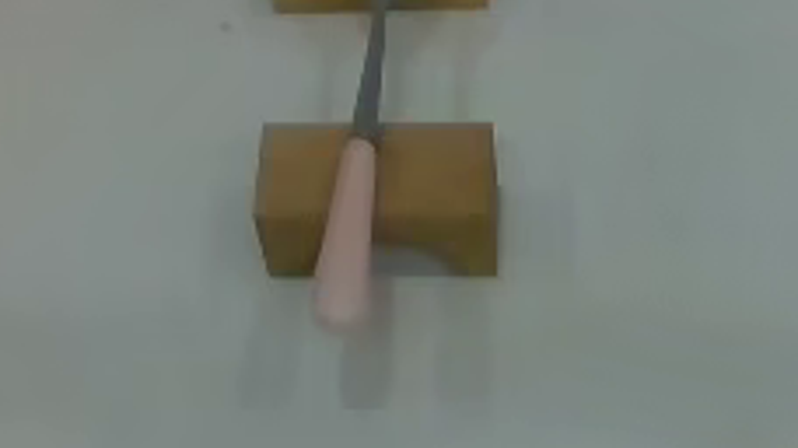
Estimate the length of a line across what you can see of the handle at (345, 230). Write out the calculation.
True span ~ 4.9 cm
Opposite edges: (340, 327), (350, 139)
Span in the image = sqrt((350 - 340)**2 + (327 - 139)**2) = 188 px
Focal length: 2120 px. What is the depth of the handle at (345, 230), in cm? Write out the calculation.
Depth = focal length * true span / span in the image = 2120 * 4.9 / 188 = 55.3 cm
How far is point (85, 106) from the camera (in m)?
0.583
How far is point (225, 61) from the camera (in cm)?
58.9
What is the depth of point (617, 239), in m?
0.558
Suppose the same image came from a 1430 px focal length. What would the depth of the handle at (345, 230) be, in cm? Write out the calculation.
Depth = focal length * true span / span in the image = 1430 * 4.9 / 188 = 37.3 cm
